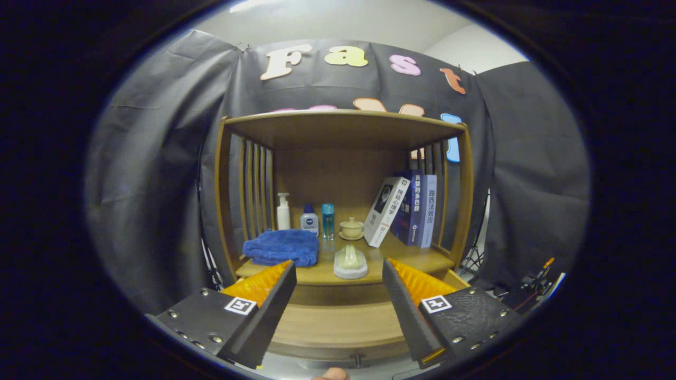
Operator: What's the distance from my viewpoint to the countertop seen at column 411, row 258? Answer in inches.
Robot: Close to 16.2 inches.
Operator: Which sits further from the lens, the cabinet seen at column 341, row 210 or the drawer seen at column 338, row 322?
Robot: The cabinet is farther.
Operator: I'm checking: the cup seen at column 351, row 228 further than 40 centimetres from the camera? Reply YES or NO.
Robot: YES
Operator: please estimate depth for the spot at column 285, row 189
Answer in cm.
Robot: Estimated at 63.9 centimetres.
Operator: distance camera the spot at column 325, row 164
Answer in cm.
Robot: Looks like 64.3 centimetres.
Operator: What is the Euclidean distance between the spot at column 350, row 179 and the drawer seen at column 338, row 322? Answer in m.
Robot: About 0.544 metres.
